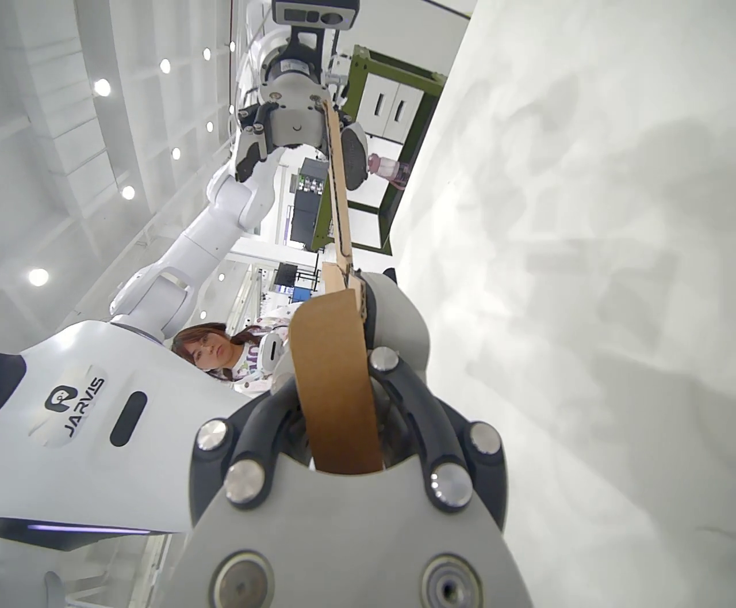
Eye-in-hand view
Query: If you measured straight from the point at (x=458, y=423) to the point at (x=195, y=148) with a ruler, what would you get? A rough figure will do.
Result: 6872 millimetres
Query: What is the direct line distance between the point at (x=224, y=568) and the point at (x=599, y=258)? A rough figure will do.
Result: 249 millimetres
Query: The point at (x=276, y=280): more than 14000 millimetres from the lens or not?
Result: no
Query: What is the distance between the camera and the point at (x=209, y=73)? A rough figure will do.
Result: 5013 millimetres
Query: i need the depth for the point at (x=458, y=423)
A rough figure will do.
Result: 75 millimetres
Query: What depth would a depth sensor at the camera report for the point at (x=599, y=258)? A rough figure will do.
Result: 186 millimetres
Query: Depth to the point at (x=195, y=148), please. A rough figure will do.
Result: 5362 millimetres
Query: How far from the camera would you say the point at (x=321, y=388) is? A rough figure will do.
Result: 81 millimetres
